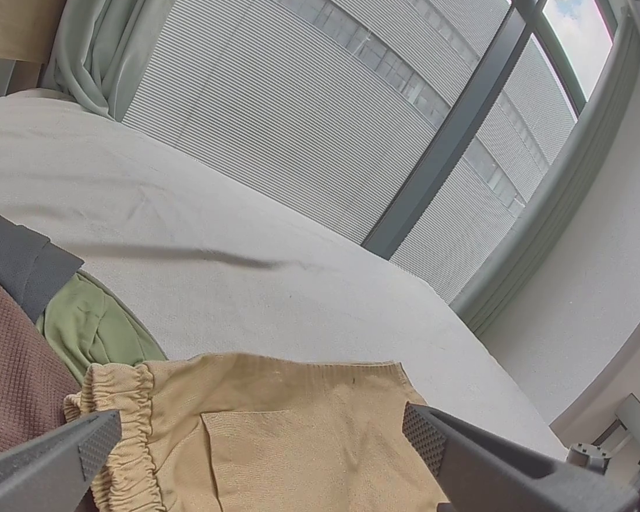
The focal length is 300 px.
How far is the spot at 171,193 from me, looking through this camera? 56.3 centimetres from the camera.
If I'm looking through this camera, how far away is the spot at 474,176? I'd say 151.2 centimetres.
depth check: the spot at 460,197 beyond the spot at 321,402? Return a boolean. True
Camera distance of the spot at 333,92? It's roughly 116.0 centimetres from the lens.
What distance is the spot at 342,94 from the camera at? That's 117.9 centimetres.
